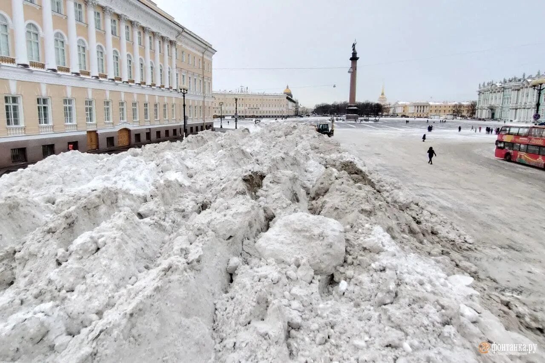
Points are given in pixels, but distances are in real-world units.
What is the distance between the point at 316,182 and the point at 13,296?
826 cm

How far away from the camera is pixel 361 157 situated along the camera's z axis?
2309cm

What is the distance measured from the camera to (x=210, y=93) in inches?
1993

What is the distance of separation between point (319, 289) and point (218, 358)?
180 cm

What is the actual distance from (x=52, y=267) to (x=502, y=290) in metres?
7.37

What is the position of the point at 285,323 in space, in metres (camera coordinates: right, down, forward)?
(0.15, 1.60, 3.76)

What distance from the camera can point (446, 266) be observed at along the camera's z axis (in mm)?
6363

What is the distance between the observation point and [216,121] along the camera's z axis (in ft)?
252

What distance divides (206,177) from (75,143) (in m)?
17.6

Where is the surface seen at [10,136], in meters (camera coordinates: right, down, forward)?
(-13.84, -2.38, 17.56)

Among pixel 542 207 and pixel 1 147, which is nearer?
pixel 542 207

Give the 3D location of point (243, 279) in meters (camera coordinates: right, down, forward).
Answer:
(-0.39, 1.31, 4.44)

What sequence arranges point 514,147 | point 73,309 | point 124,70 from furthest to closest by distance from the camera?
point 124,70 → point 514,147 → point 73,309

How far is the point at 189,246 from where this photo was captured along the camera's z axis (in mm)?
4660

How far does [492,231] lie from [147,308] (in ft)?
31.8

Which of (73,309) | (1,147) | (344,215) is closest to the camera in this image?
(73,309)

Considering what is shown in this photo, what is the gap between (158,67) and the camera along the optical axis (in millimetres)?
34156

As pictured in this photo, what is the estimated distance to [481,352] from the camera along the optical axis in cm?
369

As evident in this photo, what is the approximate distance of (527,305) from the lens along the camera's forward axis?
566 cm

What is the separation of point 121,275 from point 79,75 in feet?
75.0

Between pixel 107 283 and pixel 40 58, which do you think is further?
pixel 40 58

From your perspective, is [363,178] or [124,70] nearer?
[363,178]

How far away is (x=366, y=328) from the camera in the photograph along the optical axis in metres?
3.91
